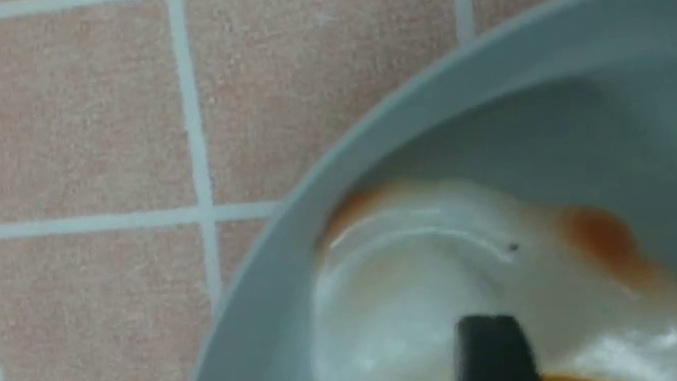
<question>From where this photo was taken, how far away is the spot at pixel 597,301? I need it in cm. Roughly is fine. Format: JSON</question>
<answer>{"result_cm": 13}</answer>
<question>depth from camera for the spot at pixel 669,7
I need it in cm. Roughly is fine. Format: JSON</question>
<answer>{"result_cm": 13}</answer>
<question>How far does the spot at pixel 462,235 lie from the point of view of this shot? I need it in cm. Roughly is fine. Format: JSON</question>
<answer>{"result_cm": 14}</answer>
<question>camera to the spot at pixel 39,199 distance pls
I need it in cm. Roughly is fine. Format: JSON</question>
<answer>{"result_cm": 17}</answer>
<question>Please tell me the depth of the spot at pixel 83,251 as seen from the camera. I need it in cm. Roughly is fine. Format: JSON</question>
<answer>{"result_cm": 17}</answer>
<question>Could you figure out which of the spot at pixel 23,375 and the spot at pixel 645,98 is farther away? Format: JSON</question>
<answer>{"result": "spot at pixel 23,375"}</answer>
